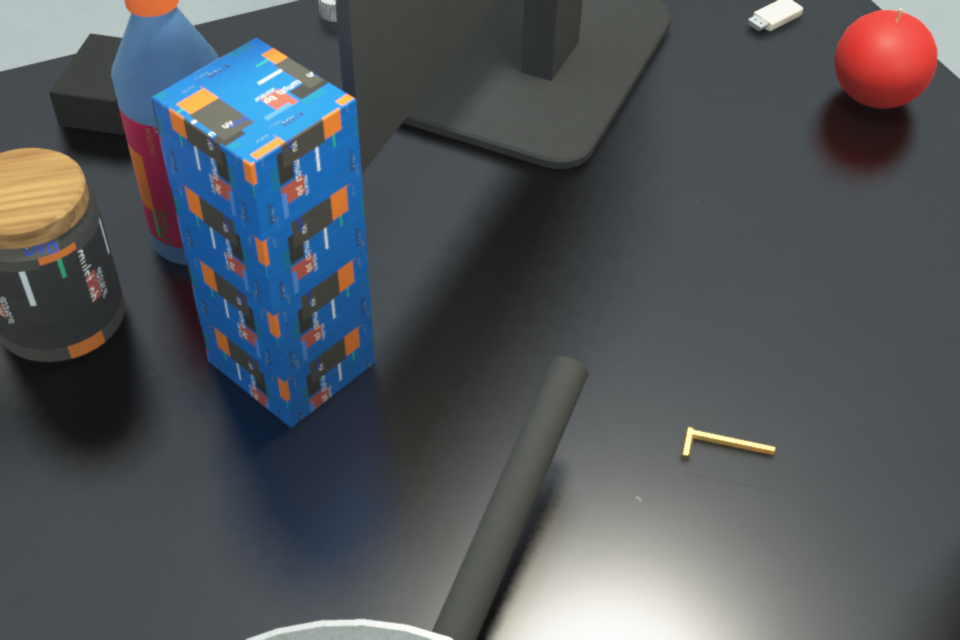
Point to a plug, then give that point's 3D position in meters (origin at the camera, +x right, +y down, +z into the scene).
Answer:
(775, 15), at (0.235, -0.242, 1.028)

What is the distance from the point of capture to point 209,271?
2.329 feet

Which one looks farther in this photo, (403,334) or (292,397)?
(403,334)

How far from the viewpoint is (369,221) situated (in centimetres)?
87.5

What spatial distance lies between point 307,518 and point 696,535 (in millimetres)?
215

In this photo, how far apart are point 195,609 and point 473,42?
506mm

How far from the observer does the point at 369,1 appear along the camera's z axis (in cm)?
69.1

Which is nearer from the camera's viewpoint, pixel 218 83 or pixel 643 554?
pixel 218 83

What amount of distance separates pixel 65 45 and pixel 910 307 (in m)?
1.827

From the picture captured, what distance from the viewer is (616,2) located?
103.4cm

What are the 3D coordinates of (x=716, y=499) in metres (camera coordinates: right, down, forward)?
(0.133, 0.101, 0.727)

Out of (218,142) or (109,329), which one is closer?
(218,142)

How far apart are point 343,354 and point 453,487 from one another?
0.336ft

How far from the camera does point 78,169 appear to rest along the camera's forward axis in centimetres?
73.9

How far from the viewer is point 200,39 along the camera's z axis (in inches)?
29.70

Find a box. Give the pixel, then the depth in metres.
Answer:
(271, 224), 0.641 metres

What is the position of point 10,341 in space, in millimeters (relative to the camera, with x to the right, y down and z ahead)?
(-282, 13, 775)

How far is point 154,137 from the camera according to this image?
2.510 ft

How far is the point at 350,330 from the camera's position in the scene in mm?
749
